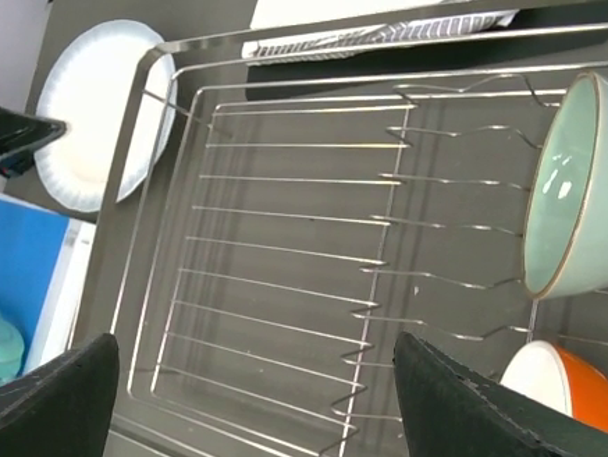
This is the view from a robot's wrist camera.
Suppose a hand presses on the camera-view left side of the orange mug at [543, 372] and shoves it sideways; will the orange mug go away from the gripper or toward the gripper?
Away from the gripper.
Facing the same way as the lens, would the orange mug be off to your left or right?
Right.
